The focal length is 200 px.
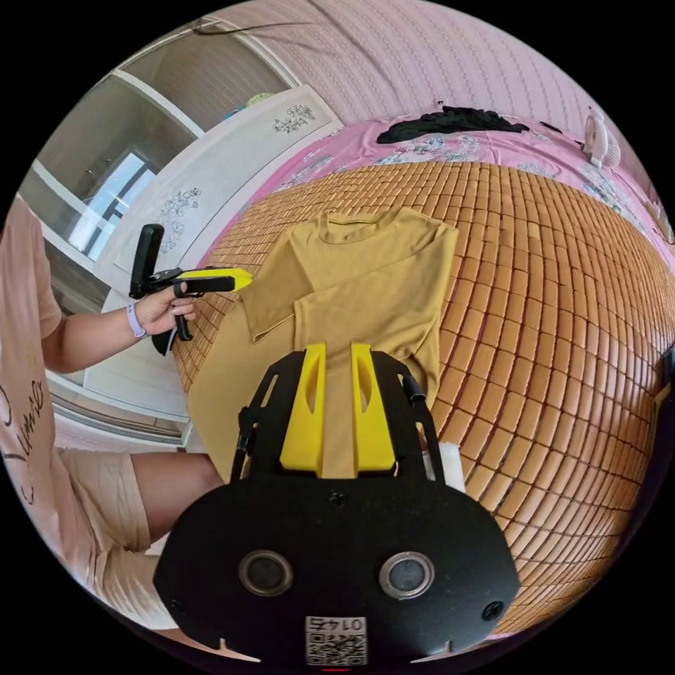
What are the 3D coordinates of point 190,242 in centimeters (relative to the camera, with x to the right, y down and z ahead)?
(-84.5, -59.0, 86.4)

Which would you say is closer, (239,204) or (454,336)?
(454,336)

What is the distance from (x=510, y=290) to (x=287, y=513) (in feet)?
1.021

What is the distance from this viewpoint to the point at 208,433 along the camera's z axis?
1.165 feet

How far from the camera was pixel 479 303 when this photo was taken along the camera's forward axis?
21.2cm

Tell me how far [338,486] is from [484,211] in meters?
0.438

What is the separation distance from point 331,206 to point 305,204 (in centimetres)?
15.1

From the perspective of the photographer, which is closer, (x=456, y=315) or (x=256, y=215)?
(x=456, y=315)

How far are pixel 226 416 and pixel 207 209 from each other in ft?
3.910

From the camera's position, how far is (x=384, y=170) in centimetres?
45.2

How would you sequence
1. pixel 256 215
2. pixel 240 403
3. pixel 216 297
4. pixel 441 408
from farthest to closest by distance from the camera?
1. pixel 256 215
2. pixel 216 297
3. pixel 240 403
4. pixel 441 408

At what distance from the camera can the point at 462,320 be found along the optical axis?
218mm

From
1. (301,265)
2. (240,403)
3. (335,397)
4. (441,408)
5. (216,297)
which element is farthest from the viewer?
(216,297)

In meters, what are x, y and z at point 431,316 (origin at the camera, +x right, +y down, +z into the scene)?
(0.123, -0.036, 0.239)

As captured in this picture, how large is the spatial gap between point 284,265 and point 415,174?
43.1 cm

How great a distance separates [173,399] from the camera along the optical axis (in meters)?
1.210

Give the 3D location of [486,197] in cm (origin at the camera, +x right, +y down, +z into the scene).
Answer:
(29.9, -29.3, 25.7)

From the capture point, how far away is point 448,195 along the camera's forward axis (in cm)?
30.1

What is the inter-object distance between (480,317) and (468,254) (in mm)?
111

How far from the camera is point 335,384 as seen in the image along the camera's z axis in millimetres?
261

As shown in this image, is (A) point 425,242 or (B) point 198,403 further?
(B) point 198,403

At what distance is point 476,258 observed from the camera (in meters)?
0.234

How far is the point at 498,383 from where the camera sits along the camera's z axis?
17.1cm
